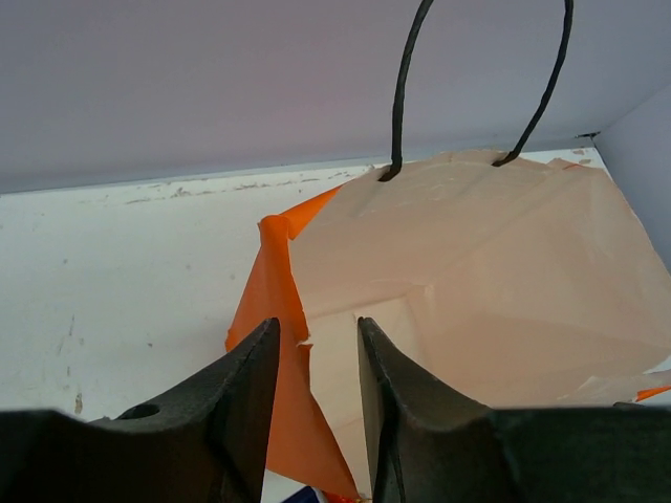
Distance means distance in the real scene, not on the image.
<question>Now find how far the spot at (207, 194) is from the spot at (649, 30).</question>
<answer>53.9 centimetres</answer>
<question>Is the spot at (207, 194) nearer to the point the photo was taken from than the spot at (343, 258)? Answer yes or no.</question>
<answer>no</answer>
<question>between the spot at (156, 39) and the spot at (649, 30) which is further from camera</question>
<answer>the spot at (649, 30)</answer>
